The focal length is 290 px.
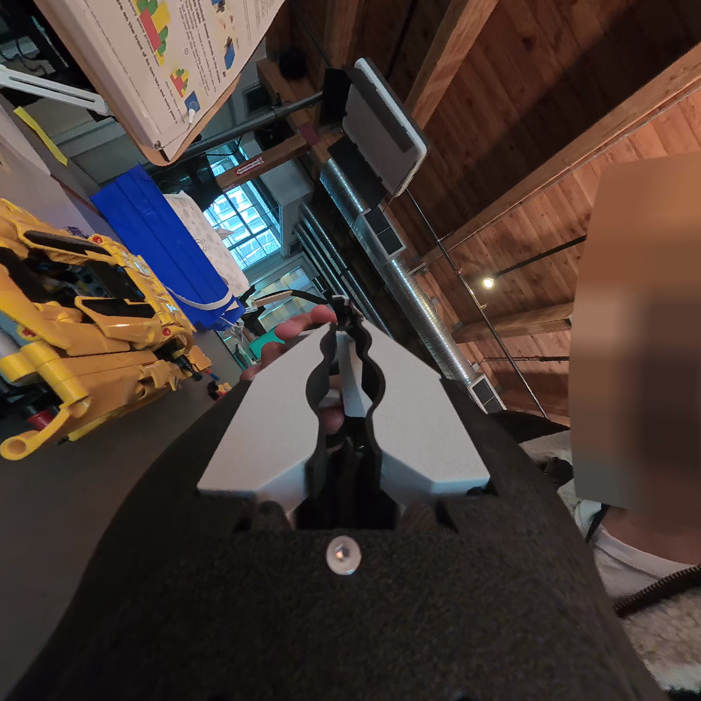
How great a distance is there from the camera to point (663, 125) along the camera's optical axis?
1.80 m

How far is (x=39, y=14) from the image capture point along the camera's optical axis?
1210mm

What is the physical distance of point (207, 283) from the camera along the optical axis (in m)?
0.54

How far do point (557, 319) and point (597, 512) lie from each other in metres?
3.12

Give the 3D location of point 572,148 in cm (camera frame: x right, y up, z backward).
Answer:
(145.6, 132.2, -192.7)

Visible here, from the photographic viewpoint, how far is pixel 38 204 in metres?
0.28

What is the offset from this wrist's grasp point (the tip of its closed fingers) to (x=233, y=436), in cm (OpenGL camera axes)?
(-3.0, -3.7, 7.7)

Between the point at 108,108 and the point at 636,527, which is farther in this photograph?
the point at 108,108

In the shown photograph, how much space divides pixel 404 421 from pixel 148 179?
64.2cm

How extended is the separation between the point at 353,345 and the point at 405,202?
459.0 cm

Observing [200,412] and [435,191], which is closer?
[200,412]

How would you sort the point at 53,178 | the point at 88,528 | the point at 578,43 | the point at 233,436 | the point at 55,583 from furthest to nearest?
the point at 578,43
the point at 53,178
the point at 88,528
the point at 55,583
the point at 233,436

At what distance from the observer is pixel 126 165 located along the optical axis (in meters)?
3.77

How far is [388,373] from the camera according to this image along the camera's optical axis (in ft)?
0.32

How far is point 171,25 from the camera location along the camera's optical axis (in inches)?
13.40

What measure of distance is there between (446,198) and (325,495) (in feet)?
12.92

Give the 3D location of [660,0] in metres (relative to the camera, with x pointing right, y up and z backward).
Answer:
(1.634, 1.843, -1.551)

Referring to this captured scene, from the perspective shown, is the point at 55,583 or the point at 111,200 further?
the point at 111,200

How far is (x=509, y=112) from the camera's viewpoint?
2448 millimetres

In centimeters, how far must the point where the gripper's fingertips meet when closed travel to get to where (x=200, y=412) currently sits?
26.7

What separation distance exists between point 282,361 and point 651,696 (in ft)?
0.33

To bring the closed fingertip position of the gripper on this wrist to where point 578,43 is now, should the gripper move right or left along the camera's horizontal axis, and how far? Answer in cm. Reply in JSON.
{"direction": "right", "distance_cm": 146.5}

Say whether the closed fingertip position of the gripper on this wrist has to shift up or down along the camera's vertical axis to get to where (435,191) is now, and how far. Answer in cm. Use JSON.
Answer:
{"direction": "up", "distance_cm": 193.1}

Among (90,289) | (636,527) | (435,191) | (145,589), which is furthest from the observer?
(435,191)

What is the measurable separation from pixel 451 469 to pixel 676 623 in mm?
233

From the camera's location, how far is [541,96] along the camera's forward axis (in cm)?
220.8

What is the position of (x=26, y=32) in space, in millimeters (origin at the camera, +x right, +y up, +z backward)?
(-1343, 1318, -1219)
